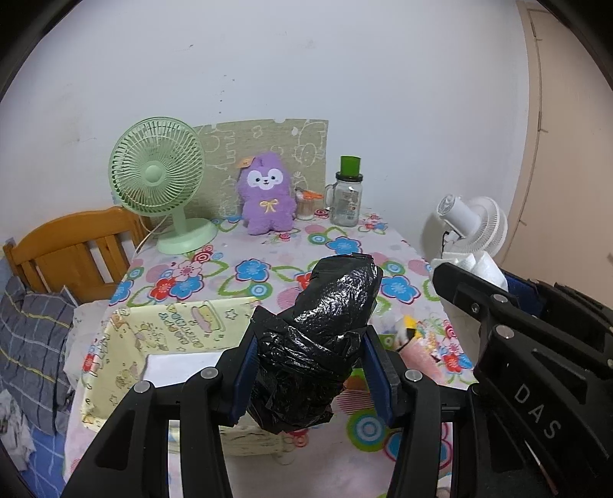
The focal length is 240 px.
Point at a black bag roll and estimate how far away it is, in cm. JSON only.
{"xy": [322, 326], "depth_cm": 10.5}
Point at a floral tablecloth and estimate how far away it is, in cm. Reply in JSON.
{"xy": [345, 245], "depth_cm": 54.6}
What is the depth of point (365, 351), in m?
0.10
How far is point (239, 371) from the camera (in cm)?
7.9
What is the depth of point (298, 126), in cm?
57.3
